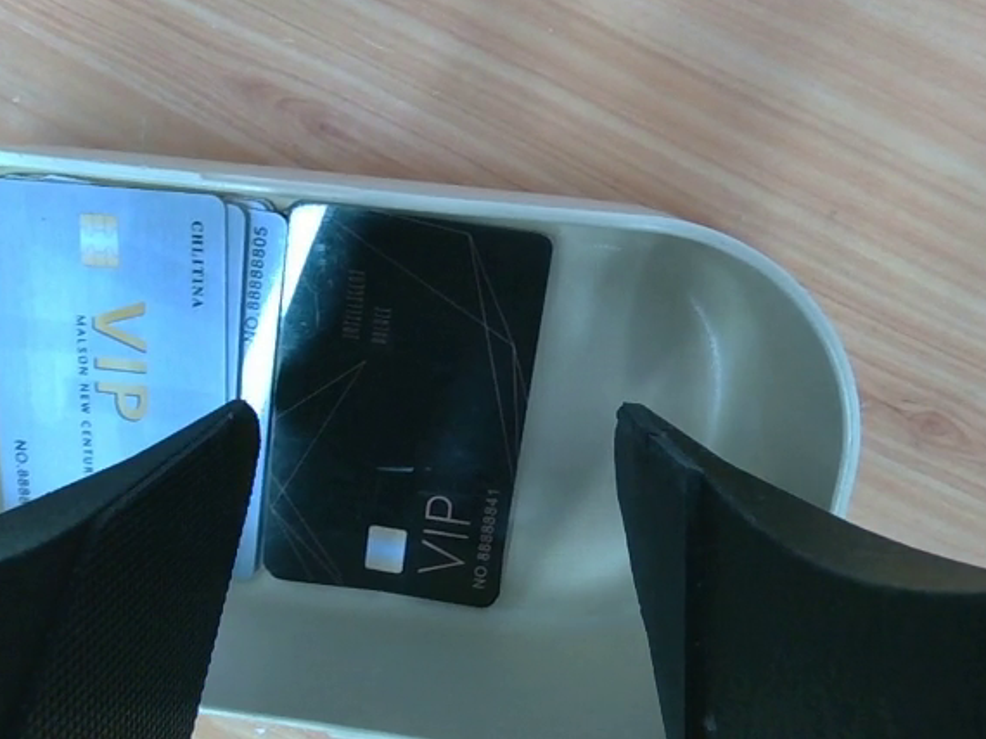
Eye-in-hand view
> Moving sideways, through which edge could the pale silver credit card at pixel 113,282 leave the frame only after the longer trip: right or left?
(A) left
(B) right
B
> Which way could the black card at pixel 414,293 slide in the image and risk hitting the pale silver credit card at pixel 113,282, right or left?
(A) right
(B) left
B
